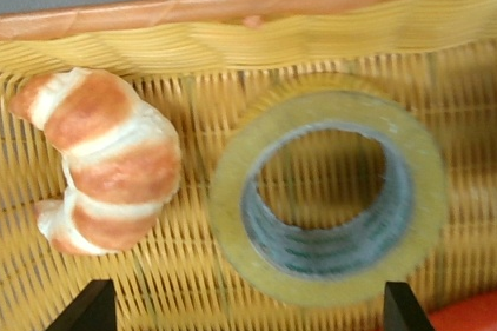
Query: In a Ken Burns effect going from the tape at x=340, y=265 to the croissant at x=118, y=145, does the view drift right or left?
Options: left | right
Result: left
Query: Answer true or false: the croissant at x=118, y=145 is to the right of the tape at x=340, y=265.
Options: false | true
Result: false
